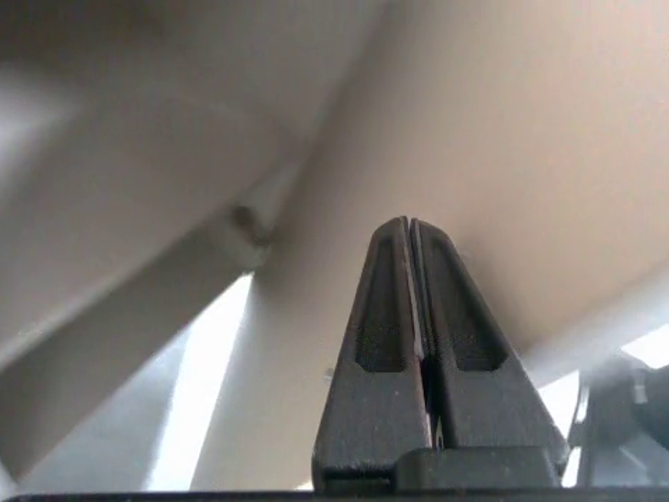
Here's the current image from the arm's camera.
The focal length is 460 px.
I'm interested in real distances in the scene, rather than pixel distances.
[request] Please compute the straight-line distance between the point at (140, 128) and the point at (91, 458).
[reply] About 43.9 cm, straight-line.
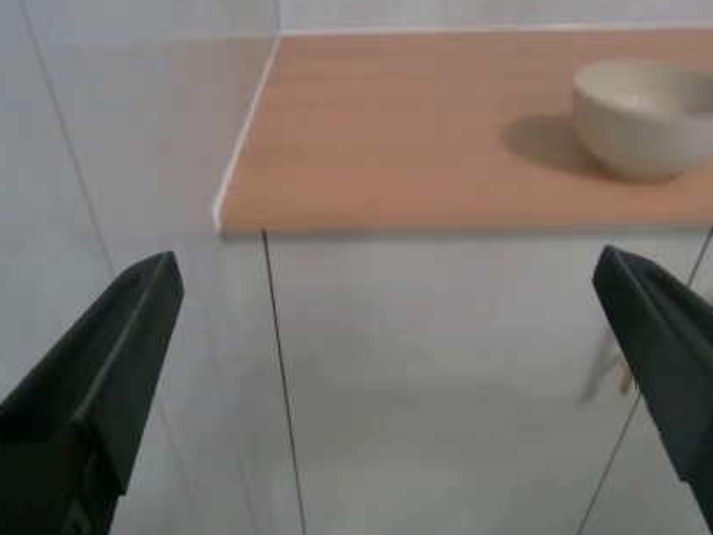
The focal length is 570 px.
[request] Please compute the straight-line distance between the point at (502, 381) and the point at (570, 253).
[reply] About 17.6 cm, straight-line.
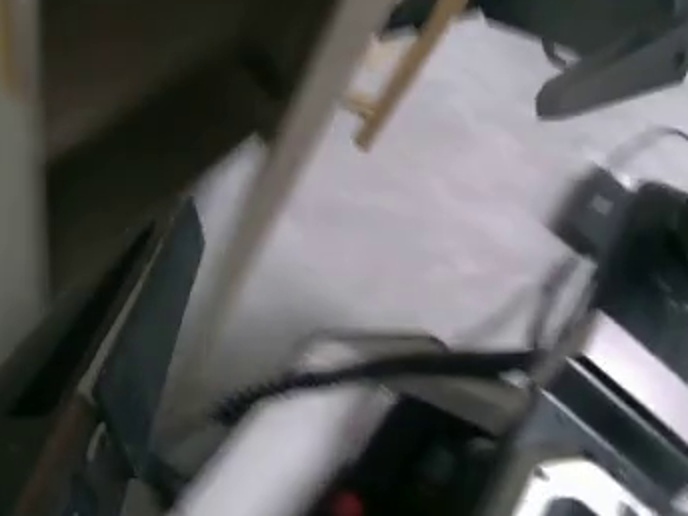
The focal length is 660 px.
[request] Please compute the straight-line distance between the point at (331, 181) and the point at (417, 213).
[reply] About 15.6 cm, straight-line.
